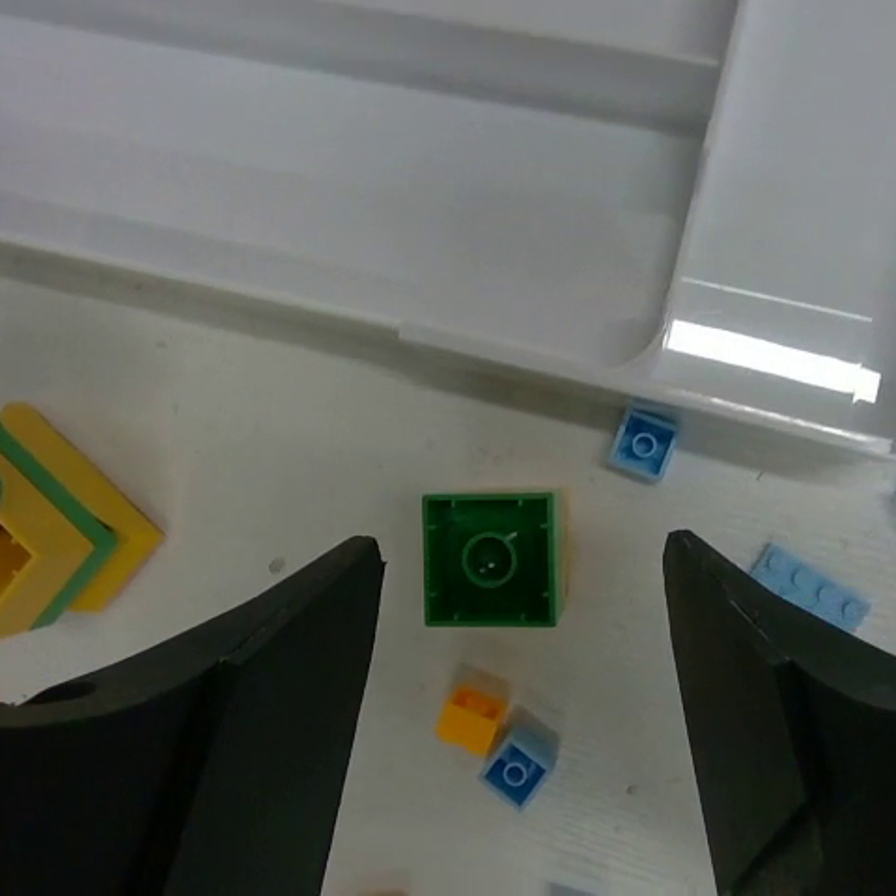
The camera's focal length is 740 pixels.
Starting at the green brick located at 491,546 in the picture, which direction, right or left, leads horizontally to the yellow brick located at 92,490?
left

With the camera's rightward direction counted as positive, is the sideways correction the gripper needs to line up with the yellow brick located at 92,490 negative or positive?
negative

